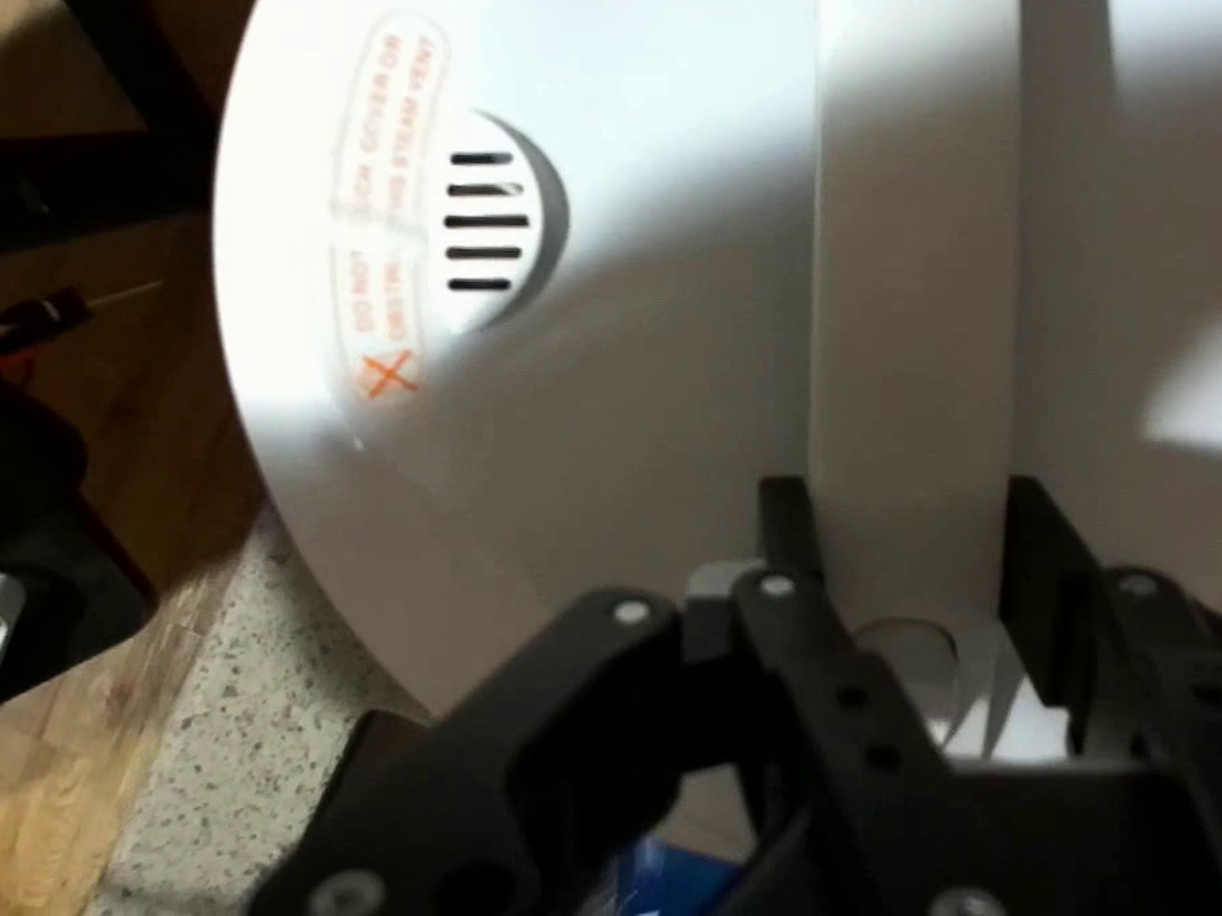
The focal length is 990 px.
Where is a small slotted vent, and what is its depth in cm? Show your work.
Pixel: (490, 205)
Edges: (479, 326), (494, 123)
Size in the image = sqrt((494 - 479)^2 + (326 - 123)^2) = 204 px
Actual size ≈ 3.7 cm
Depth = focal length * actual size / size in the image = 990 * 3.7 / 204 = 18.0 cm
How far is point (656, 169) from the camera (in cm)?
18.3
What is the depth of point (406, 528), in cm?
19.7
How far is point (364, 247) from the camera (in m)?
0.19
